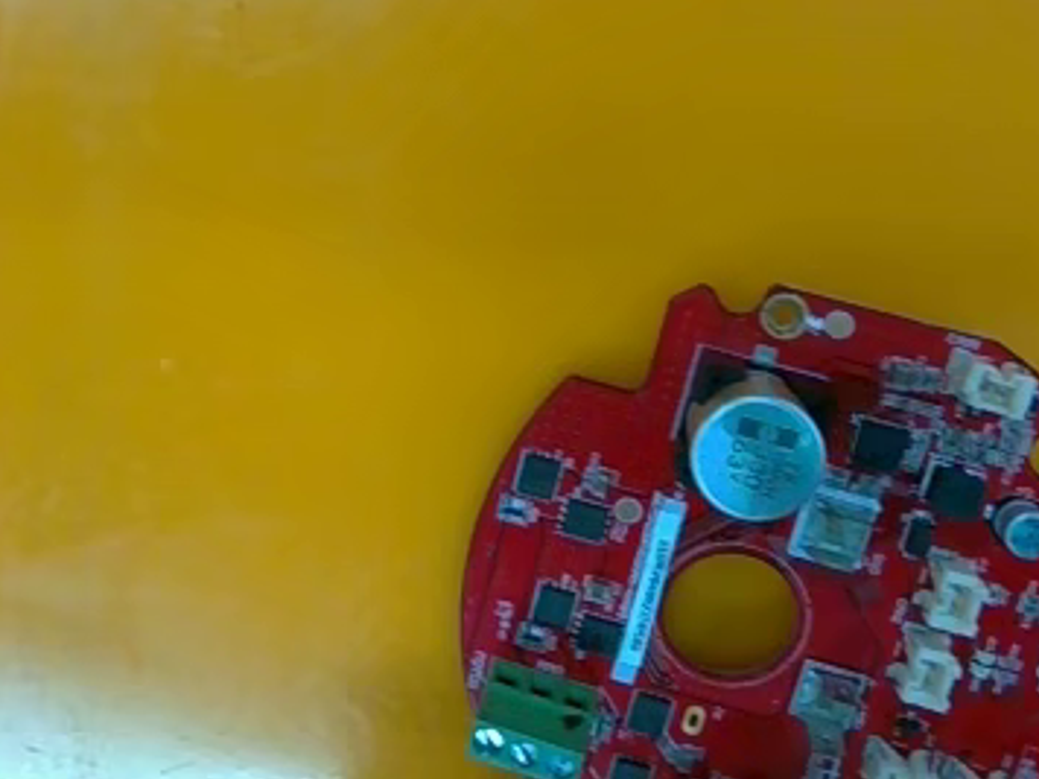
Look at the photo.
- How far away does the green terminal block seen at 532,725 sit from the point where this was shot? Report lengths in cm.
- 15.2 cm
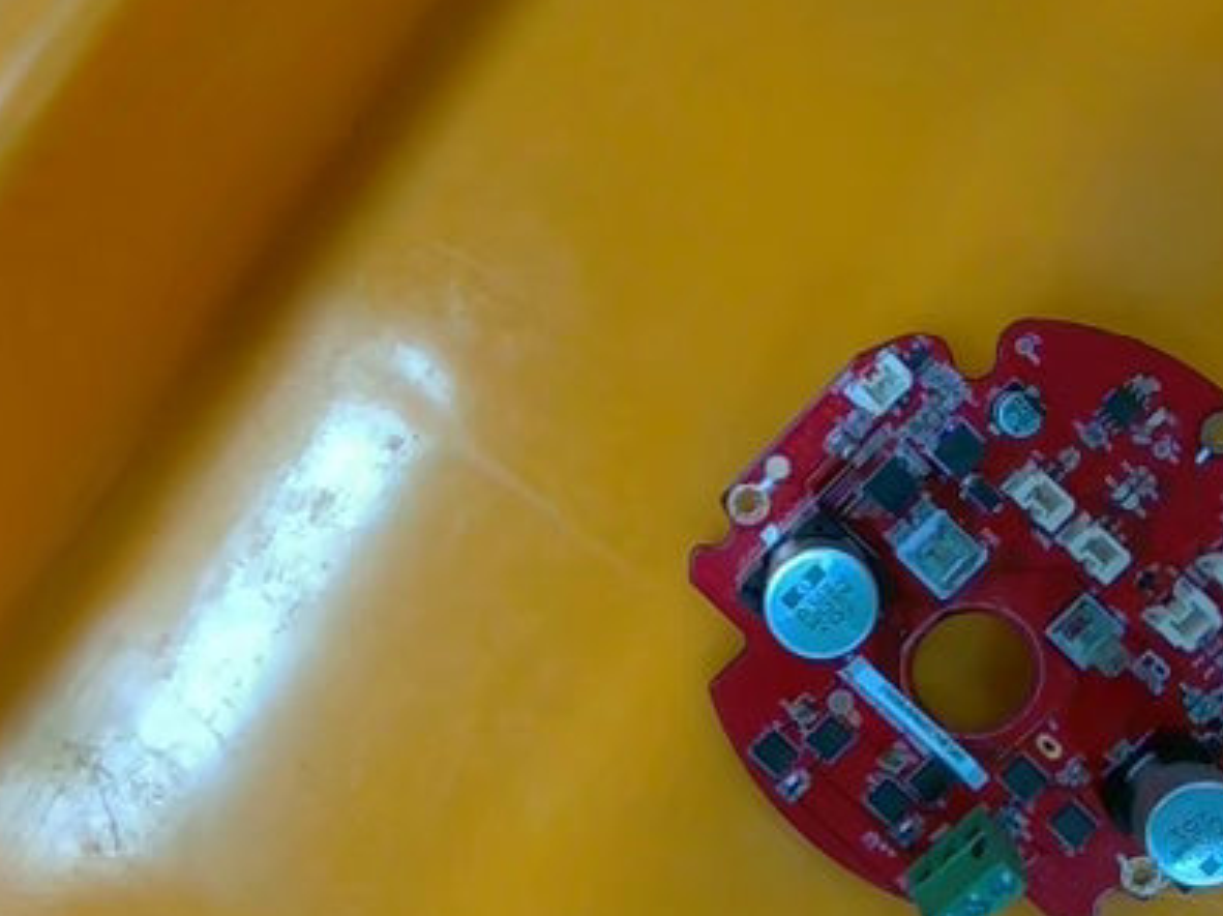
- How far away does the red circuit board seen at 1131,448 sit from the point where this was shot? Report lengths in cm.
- 17.6 cm
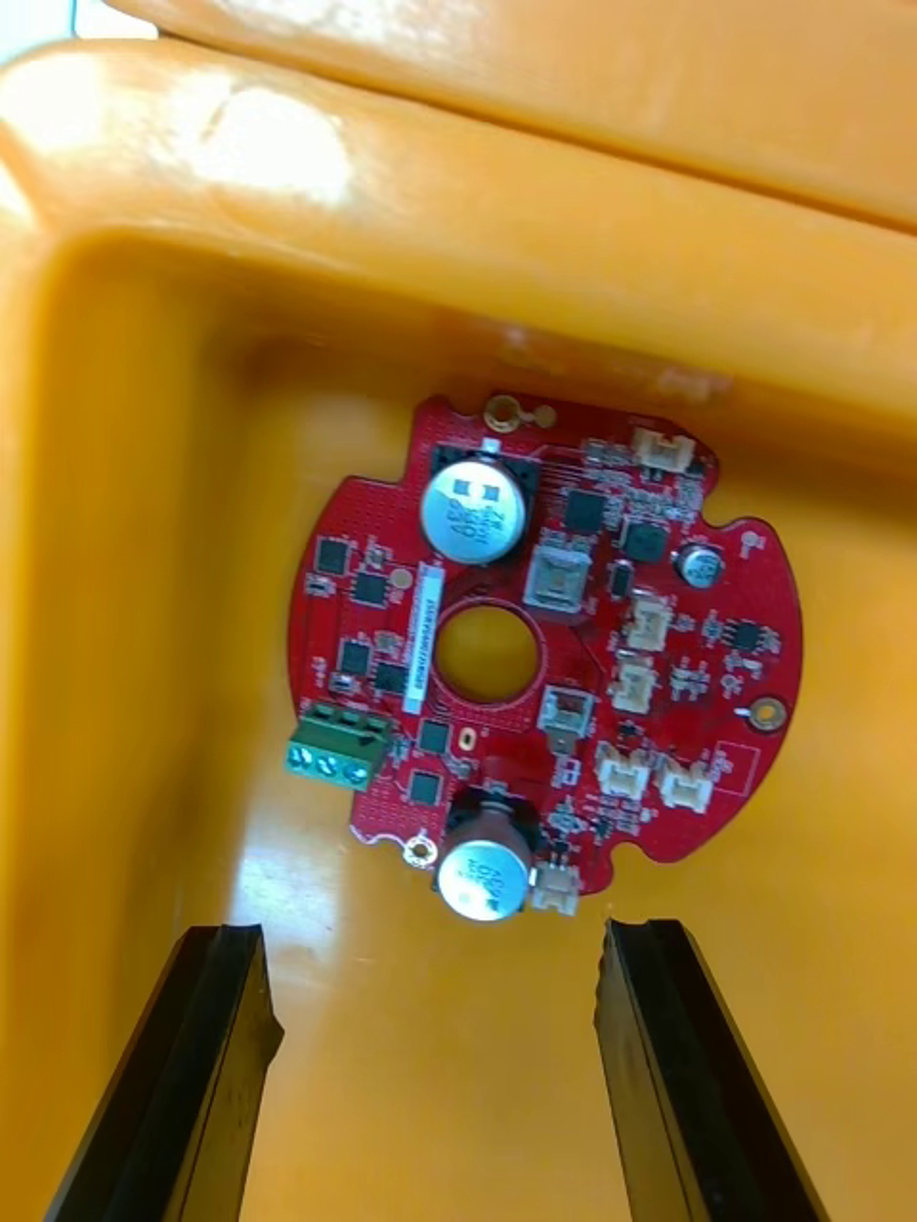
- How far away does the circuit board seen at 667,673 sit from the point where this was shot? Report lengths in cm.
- 13.2 cm
